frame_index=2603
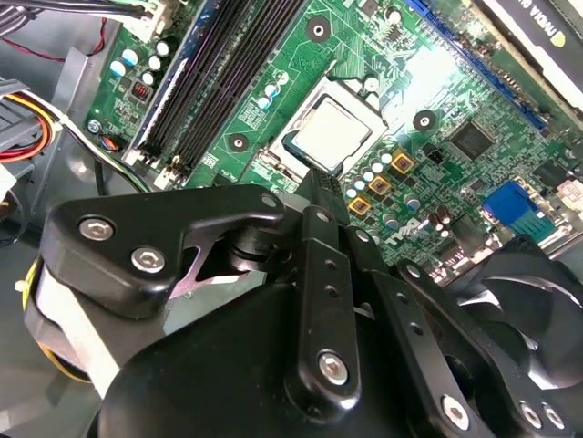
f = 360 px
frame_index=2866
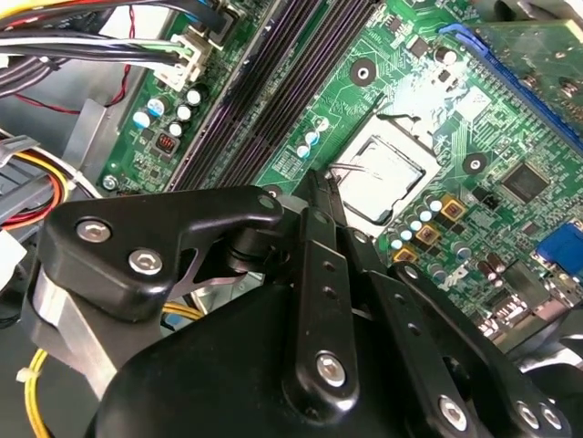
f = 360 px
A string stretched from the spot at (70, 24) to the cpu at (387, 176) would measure 14 cm.
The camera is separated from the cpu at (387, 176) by 18 cm.
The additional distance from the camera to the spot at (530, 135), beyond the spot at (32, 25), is 7 cm.
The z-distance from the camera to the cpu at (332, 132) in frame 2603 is 20 cm.
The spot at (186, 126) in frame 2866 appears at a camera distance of 17 cm.
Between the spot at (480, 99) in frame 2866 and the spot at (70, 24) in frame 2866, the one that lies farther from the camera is the spot at (480, 99) in frame 2866.
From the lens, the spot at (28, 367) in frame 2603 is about 21 cm away.
